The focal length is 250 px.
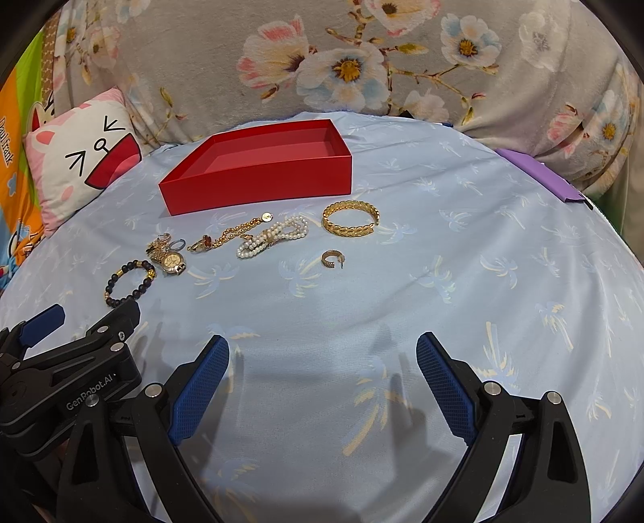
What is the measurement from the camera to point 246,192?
0.28 metres

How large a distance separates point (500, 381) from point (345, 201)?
22.5 centimetres

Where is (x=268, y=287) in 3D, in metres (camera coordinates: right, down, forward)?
(-0.042, 0.013, 0.186)

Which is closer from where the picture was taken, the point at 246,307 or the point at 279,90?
the point at 246,307

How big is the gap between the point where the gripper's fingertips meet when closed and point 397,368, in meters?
0.05

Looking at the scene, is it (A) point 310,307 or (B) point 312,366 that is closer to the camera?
(B) point 312,366

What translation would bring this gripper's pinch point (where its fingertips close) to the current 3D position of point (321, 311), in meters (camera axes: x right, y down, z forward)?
(-0.002, -0.008, 0.039)

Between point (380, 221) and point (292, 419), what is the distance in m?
0.20

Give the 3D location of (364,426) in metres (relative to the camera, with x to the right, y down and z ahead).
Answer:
(0.021, 0.082, 0.112)

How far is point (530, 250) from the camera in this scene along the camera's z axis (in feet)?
0.69

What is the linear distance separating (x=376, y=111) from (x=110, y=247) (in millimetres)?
640

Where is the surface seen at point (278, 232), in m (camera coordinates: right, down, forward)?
(-0.041, -0.035, 0.221)

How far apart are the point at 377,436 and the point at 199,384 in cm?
9.1

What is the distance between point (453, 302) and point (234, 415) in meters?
0.17

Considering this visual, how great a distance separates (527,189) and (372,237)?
0.37 meters

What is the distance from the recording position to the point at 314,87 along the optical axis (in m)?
0.49

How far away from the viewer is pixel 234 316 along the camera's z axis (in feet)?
0.55

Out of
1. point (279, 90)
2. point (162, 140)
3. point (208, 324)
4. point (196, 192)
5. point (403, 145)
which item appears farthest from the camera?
point (162, 140)

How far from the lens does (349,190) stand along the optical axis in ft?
0.94

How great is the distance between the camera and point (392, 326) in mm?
157

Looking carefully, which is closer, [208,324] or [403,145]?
[208,324]

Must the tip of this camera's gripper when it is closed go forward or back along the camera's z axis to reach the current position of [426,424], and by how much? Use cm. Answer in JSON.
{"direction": "back", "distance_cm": 2.0}

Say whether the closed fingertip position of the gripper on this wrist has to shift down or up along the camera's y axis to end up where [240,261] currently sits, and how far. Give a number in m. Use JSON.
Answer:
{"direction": "up", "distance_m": 0.045}

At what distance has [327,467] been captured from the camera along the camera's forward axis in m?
0.10

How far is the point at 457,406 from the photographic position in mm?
68

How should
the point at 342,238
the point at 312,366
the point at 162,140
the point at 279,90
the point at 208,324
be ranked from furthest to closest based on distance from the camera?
the point at 162,140, the point at 279,90, the point at 342,238, the point at 208,324, the point at 312,366

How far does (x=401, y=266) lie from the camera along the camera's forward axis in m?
0.20
